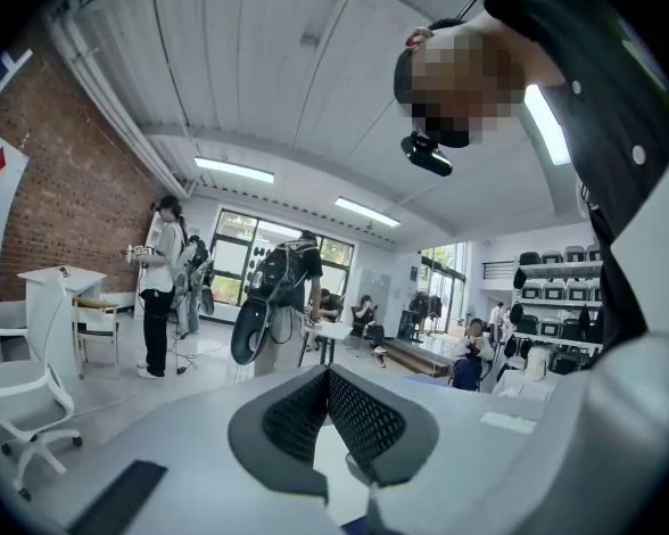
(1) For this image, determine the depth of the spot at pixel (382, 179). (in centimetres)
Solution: Maybe 254.2 centimetres.
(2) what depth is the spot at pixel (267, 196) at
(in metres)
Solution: About 3.718 metres.
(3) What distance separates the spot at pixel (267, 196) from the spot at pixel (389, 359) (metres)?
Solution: It comes to 4.684 metres.
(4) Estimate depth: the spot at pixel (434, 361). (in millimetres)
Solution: That's 2941 millimetres.
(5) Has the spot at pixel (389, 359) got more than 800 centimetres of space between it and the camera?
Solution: No
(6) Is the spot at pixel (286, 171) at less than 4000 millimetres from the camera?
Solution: Yes
